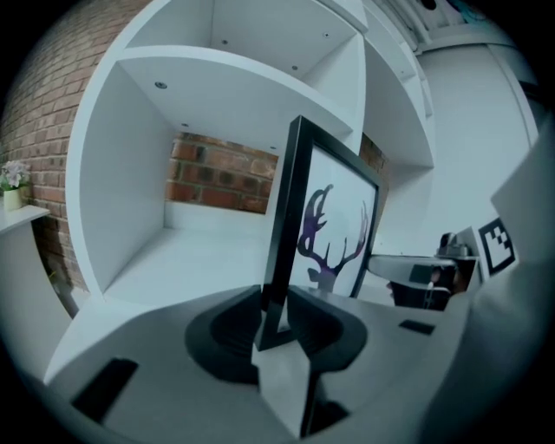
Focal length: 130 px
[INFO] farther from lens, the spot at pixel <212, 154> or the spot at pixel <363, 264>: the spot at pixel <212, 154>
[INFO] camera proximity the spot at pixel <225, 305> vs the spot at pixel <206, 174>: the spot at pixel <225, 305>
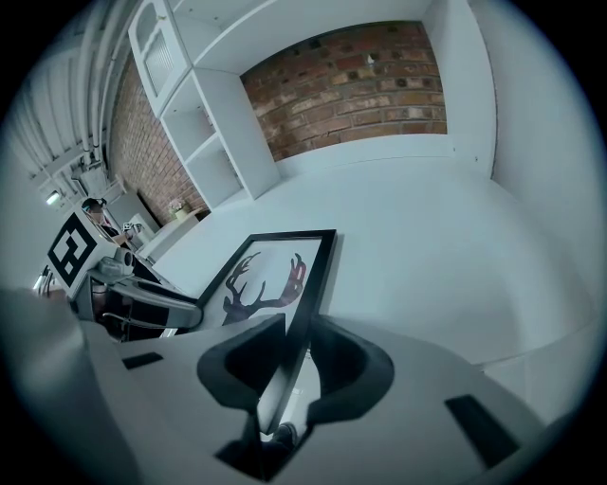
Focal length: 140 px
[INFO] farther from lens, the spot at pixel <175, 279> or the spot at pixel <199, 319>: the spot at pixel <175, 279>
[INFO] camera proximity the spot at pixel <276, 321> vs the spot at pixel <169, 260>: the spot at pixel <276, 321>
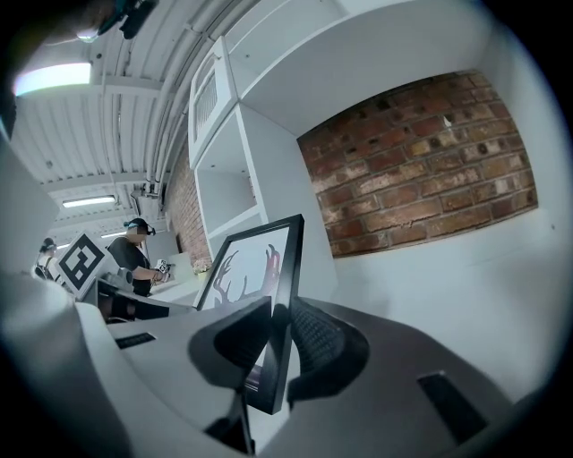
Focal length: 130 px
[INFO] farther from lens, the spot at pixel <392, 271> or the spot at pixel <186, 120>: the spot at pixel <186, 120>
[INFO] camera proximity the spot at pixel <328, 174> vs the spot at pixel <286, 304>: the spot at pixel <286, 304>
